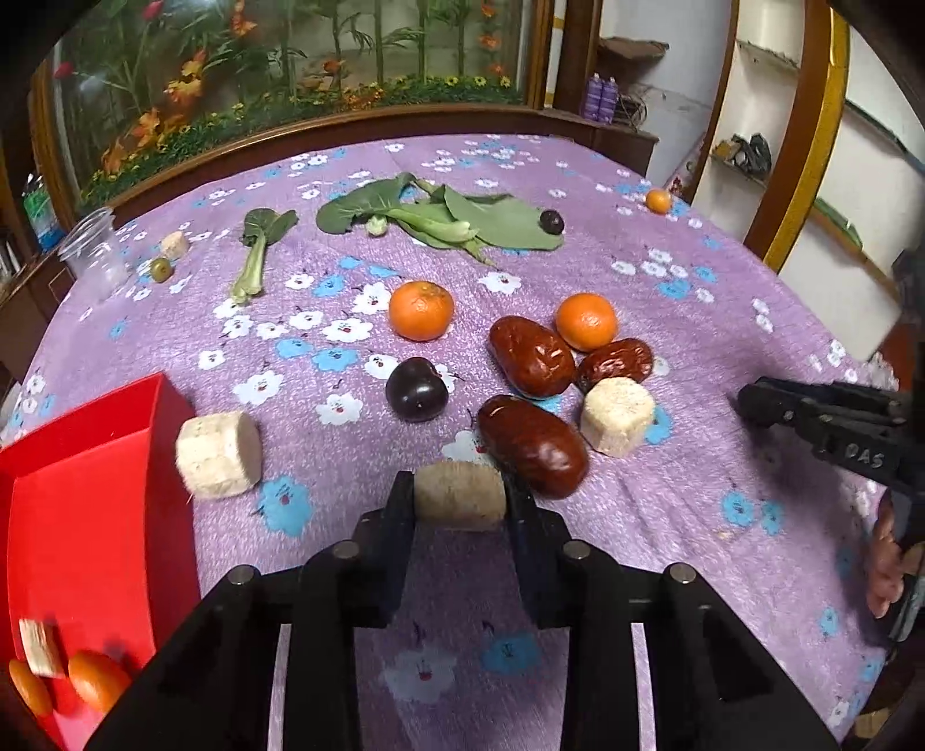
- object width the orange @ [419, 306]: 1.3 inches
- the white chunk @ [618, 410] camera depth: 5.4 inches
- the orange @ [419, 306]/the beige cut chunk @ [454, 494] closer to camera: the beige cut chunk
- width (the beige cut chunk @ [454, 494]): 1.1 inches
